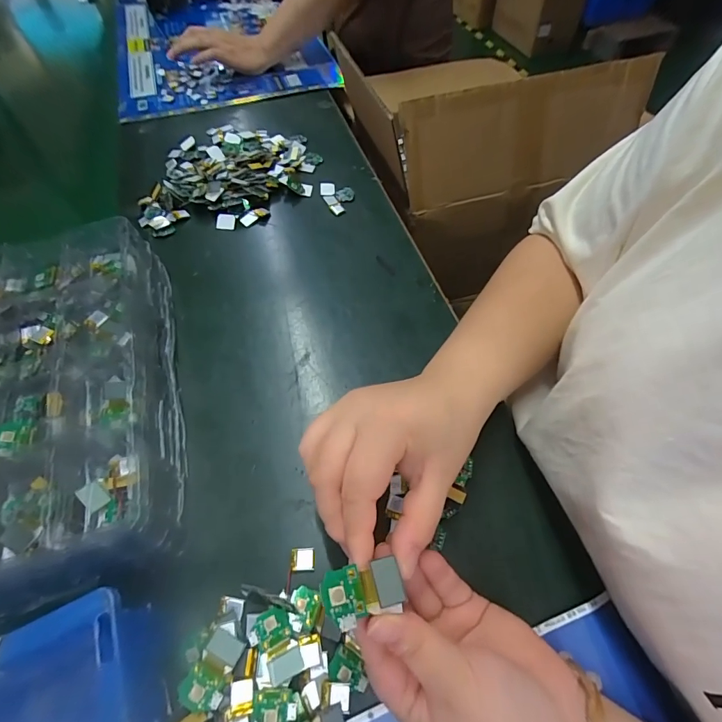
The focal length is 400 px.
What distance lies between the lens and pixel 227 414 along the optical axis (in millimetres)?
350

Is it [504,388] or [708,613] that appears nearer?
[708,613]

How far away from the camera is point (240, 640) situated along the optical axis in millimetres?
253

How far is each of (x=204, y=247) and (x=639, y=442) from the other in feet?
1.496

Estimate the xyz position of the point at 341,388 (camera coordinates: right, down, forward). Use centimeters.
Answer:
(-1.8, 2.6, 36.8)

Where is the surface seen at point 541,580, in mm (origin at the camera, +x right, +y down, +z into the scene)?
(127, 155, 279)

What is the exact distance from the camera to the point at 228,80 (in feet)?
2.274

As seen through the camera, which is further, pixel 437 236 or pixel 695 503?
pixel 437 236

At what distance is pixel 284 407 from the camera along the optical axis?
34.9 cm

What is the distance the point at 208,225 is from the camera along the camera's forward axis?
0.488 m

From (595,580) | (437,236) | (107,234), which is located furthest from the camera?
(437,236)

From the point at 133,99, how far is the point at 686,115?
774mm

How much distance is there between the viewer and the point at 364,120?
0.609 metres

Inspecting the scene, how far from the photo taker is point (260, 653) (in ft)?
0.800

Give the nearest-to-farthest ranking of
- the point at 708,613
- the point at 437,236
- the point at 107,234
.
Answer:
the point at 708,613 → the point at 107,234 → the point at 437,236

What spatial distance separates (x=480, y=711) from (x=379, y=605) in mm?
65

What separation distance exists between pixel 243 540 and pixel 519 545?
205mm

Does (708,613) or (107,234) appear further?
(107,234)

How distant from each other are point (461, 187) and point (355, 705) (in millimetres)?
623

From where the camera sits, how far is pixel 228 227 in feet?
1.592

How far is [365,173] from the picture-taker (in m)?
0.559

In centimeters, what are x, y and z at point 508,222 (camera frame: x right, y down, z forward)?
(22.4, -21.1, 60.2)

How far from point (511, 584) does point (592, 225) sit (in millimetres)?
267
